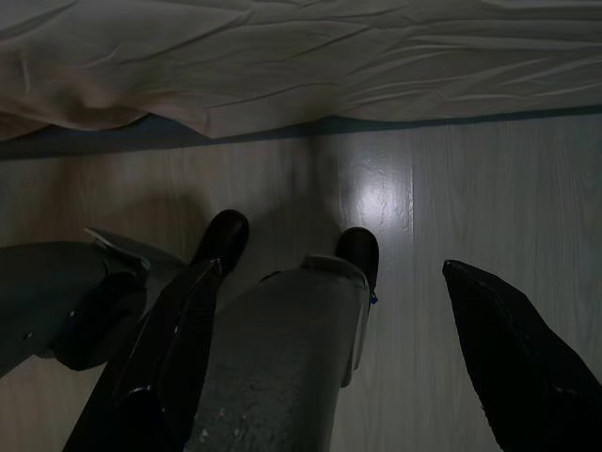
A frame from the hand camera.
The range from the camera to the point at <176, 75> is 0.29 meters.
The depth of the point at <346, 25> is 0.22 meters.
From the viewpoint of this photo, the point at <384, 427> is 0.62 meters away.
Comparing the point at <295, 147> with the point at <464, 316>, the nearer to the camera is the point at <464, 316>.
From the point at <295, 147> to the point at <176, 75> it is 0.33 meters.
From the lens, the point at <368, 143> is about 0.59 meters away.
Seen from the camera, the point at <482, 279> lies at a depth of 0.09 meters.
